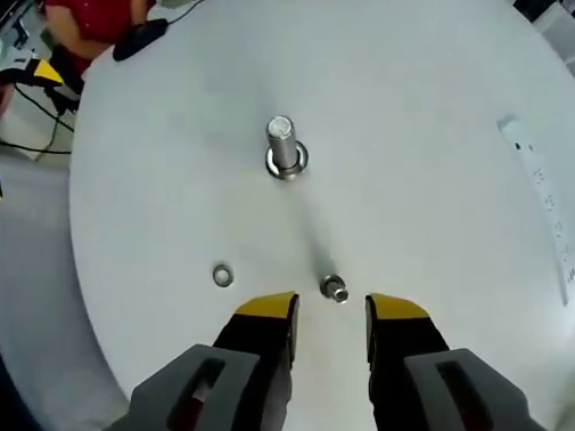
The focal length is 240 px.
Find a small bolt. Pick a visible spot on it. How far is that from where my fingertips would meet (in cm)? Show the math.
Where the fingertips would meet: pixel (327, 301), depth ≈ 12.5 cm
Small bolt: pixel (335, 289), depth ≈ 18.2 cm
Forward = object depth - fingertip depth = 18.2 - 12.5 = 5.7 cm
Right of the fingertips ≈ 0.8 cm
Down from the fingertips ≈ 1.6 cm
Total distance = sqrt(forward^2 + right^2 + down^2) = sqrt(5.7^2 + 0.8^2 + 1.6^2) = 6.0 cm
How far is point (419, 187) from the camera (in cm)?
21.9
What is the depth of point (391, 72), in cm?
25.8
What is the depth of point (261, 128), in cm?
22.7
